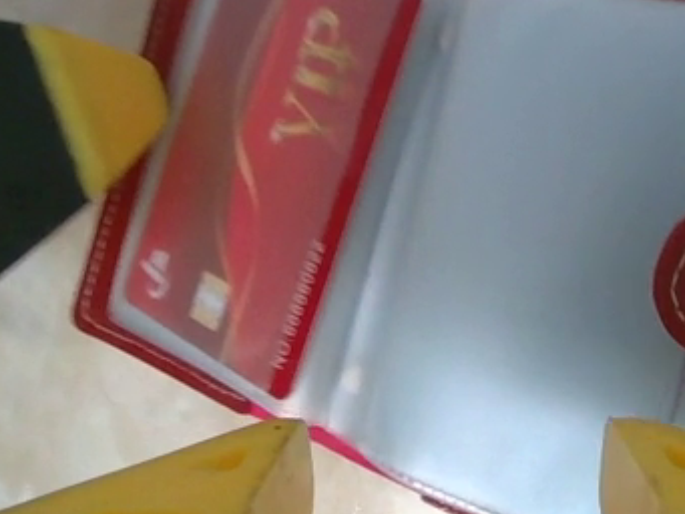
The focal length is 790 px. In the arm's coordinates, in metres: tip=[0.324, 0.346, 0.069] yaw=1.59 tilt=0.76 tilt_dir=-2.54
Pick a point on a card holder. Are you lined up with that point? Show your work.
Card holder: pixel (593, 171)
Spot straight below the gripper: (583, 405)
Gap right in the picture ≈ 0.003 m
Gap up in the picture ≈ 0.040 m
Picture right, in the arm's axes = (cos(yaw), sin(yaw)) = (cos(1.59), sin(1.59)) = (-0.019, 1.000)
Picture up, in the arm's axes = (-sin(yaw), cos(yaw)) = (-1.000, -0.019)
Move = gap right × picture right + gap up × picture up = 0.003 × (-0.019, 1.000) + 0.040 × (-1.000, -0.019) = (-0.040, 0.002) m
Goal = tip + move = (0.324, 0.346) + (-0.040, 0.002) = (0.284, 0.348) m
Length of the move = √((-0.040)² + 0.002²) = 0.040 m
Lined up (within 0.02 m)? 0.040 ≥ 0.02, so no
